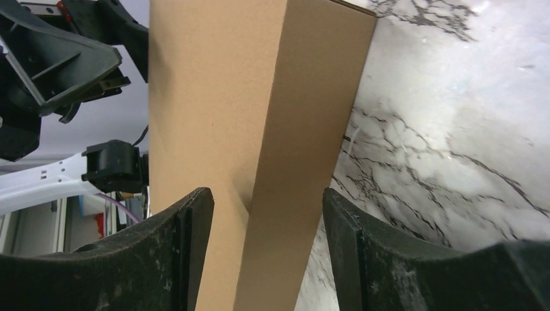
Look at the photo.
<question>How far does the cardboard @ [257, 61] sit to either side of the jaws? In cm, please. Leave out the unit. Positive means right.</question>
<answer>-0.4</answer>
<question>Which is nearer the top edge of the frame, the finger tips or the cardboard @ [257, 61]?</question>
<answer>the cardboard @ [257, 61]</answer>
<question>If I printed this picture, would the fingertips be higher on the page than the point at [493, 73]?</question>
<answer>no</answer>
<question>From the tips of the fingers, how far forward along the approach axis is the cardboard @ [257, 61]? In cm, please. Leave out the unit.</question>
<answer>4.0</answer>
